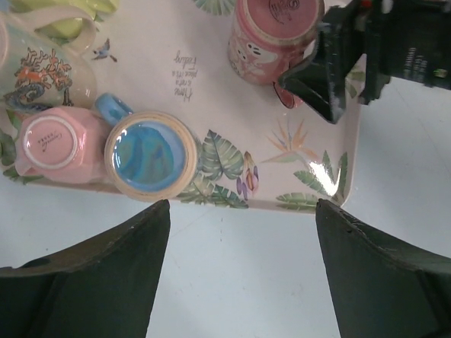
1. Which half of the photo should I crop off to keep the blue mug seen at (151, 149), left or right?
right
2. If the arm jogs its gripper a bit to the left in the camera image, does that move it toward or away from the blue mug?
toward
